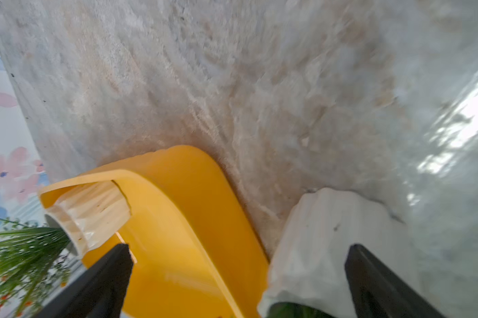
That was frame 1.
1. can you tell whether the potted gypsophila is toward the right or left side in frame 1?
Left
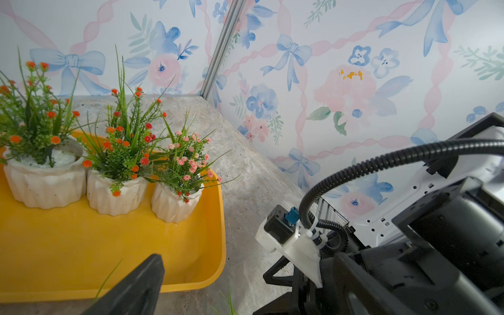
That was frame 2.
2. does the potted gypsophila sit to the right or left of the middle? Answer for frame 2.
Left
